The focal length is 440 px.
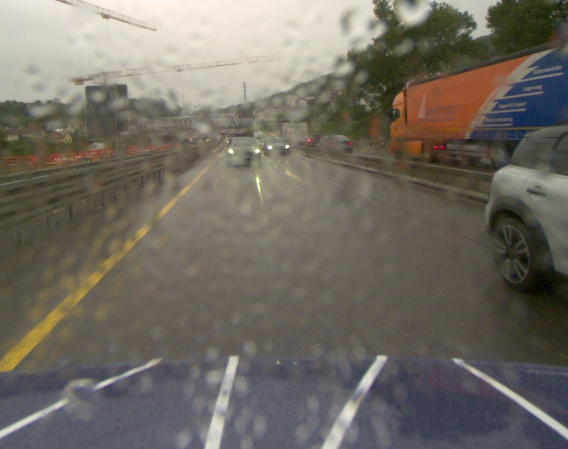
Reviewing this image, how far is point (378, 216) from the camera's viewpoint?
8878 mm

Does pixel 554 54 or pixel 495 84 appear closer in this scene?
pixel 554 54

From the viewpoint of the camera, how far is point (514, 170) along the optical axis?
487 centimetres

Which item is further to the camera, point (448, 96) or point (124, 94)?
point (448, 96)

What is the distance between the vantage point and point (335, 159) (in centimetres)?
2310

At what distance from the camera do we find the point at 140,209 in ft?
33.7

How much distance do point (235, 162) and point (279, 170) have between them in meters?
3.38

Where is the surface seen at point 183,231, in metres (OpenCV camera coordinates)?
(-1.85, 0.10, 7.85)

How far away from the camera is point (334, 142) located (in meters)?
26.4

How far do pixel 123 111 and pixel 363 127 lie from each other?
6626cm

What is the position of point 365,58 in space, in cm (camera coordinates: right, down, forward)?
(1305, -2688, 6903)

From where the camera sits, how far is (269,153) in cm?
3470

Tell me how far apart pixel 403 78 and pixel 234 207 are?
7186 centimetres

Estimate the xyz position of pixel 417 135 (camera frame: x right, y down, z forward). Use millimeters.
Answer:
(6623, -4602, 22622)

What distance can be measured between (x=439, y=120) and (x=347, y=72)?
5685 centimetres

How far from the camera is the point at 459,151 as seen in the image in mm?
20158

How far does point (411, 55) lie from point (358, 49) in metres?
12.0

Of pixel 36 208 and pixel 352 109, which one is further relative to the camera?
pixel 352 109

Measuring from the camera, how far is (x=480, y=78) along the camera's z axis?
647 inches

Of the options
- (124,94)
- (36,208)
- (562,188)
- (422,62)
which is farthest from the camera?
(422,62)

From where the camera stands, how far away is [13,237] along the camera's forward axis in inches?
256

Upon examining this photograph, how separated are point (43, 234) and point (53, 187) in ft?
3.43

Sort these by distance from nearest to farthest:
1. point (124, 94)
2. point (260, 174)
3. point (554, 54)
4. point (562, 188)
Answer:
1. point (562, 188)
2. point (124, 94)
3. point (554, 54)
4. point (260, 174)
